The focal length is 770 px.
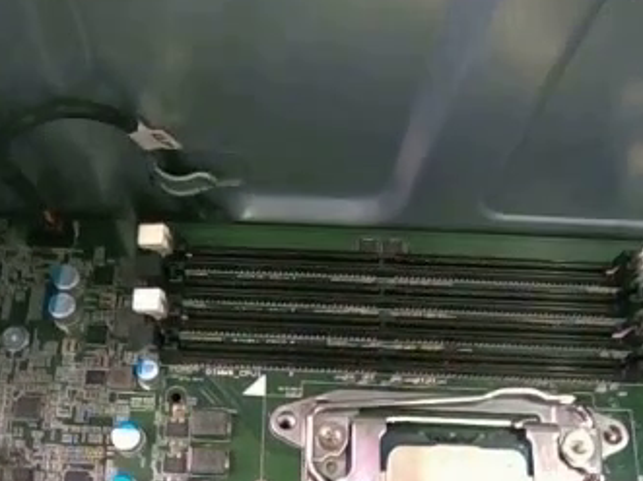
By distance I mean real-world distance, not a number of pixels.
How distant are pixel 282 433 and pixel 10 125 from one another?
110 mm

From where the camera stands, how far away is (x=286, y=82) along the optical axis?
0.186 metres

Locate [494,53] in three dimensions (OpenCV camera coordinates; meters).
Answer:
(0.037, -0.040, 0.176)

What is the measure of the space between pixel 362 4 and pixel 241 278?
98mm

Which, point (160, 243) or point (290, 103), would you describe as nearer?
point (290, 103)

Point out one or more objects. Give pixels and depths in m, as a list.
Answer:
- grey case wall (274, 24): 0.168 m

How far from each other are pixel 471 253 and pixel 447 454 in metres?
0.064

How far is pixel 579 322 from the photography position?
9.30 inches

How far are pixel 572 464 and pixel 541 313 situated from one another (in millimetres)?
46

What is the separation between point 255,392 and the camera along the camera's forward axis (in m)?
0.221

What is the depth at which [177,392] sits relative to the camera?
0.717ft

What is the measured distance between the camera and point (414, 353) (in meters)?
0.227

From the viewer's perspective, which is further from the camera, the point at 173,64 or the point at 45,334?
the point at 45,334

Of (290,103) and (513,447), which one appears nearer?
(290,103)

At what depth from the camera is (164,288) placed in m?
0.218

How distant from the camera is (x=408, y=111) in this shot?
0.196 meters

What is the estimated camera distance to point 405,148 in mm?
212

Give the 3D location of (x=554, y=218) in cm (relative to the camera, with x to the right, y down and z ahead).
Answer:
(7.1, -0.6, 24.5)
